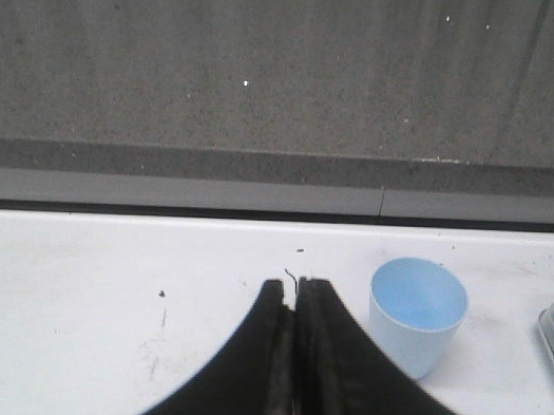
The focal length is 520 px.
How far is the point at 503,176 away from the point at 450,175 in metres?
0.054

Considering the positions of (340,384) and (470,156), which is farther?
(470,156)

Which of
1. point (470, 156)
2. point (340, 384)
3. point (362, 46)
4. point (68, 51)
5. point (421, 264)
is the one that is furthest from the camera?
point (362, 46)

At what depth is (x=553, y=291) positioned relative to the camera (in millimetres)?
511

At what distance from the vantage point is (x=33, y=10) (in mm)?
799

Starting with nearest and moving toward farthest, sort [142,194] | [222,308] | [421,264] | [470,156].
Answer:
[421,264]
[222,308]
[470,156]
[142,194]

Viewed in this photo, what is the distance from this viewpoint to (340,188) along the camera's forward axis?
554 millimetres

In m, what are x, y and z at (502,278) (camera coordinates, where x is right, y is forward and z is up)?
(0.231, 0.524, -0.072)

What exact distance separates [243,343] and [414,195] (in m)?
0.494

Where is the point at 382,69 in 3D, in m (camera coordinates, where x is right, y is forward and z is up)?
(0.140, 0.680, 0.184)

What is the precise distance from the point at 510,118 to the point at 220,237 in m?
0.356

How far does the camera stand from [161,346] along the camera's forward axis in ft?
1.491

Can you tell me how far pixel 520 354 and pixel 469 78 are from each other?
0.367 metres

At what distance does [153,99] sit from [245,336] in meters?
0.538

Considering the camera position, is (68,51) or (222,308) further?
(68,51)

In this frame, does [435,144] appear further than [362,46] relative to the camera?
No

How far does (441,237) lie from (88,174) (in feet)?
1.273

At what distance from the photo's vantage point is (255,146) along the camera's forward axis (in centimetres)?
52.8

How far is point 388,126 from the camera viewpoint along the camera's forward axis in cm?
56.7

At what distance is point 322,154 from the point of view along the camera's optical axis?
1.712ft

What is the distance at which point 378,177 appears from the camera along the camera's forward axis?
0.538 metres

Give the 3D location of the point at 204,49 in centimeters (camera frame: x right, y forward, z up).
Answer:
(-9.9, 70.9, 21.6)

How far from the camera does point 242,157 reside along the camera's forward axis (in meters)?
0.528
